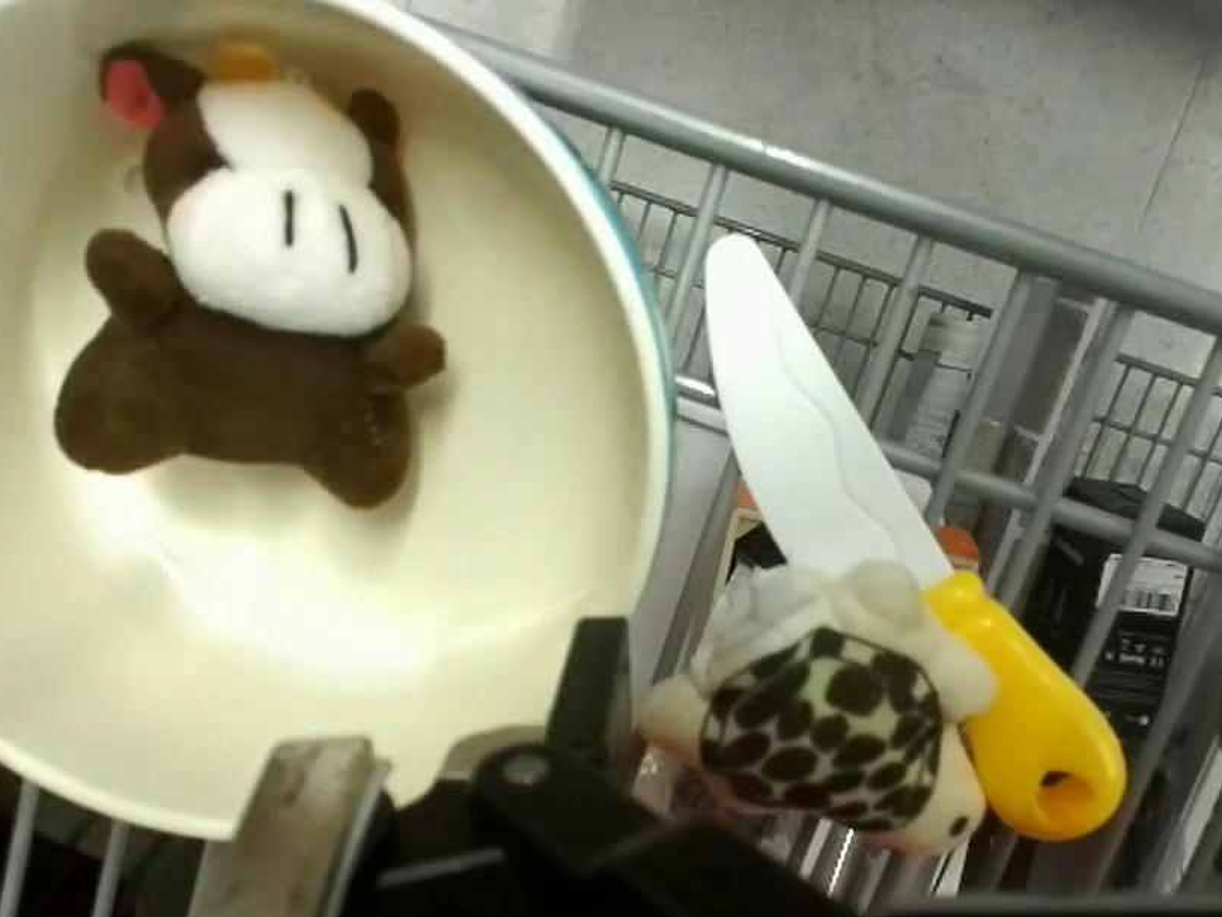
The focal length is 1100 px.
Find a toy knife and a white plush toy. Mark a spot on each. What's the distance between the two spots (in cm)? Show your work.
Toy knife: pixel (834, 506), depth: about 21.1 cm
White plush toy: pixel (820, 694), depth: about 19.4 cm
Difference across the image: about 3.4 cm
Depth difference = 21.1 - 19.4 = 1.7 cm
Distance = sqrt(difference across the image^2 + depth difference^2) = sqrt(3.4^2 + 1.7^2) = 3.8 cm
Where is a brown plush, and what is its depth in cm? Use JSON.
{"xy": [212, 386], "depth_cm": 17.6}
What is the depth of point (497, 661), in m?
0.210
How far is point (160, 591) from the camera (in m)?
0.202
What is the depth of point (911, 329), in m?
0.797
